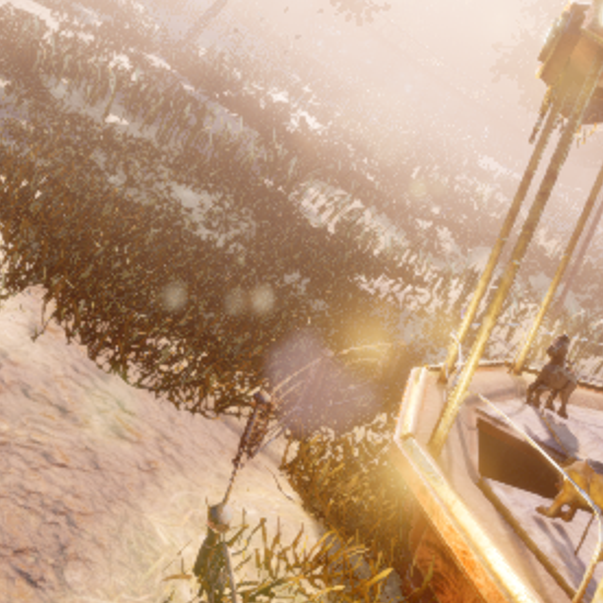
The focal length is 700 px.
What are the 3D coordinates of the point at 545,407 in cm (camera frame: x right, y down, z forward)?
(272, 114, 772)

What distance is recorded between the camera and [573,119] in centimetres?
493

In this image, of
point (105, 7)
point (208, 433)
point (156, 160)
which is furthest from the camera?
point (105, 7)

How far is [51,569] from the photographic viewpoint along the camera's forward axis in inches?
160

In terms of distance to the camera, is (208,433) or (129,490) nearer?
(129,490)

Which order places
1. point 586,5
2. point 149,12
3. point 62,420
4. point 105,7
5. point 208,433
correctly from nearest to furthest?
point 586,5 < point 62,420 < point 208,433 < point 105,7 < point 149,12

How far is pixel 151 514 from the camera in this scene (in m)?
4.97

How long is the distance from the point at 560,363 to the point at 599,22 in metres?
3.96

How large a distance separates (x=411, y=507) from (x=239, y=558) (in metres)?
2.29

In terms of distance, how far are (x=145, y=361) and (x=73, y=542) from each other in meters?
3.23

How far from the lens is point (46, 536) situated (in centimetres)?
421

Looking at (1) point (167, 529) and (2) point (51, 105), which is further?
(2) point (51, 105)

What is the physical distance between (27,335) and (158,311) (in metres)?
1.91

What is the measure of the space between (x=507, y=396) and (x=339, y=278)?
6045 millimetres

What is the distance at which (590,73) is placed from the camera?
15.9 feet

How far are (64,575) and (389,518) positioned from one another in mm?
3198

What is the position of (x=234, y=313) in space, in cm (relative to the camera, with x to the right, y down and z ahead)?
(-90, 12, 993)

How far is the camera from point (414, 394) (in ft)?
21.9

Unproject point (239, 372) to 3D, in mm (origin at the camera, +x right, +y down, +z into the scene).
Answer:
(-759, 855, 9091)

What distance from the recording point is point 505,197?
47111 mm

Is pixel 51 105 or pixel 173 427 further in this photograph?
pixel 51 105

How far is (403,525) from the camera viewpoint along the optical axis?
638 centimetres

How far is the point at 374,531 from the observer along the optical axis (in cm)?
637
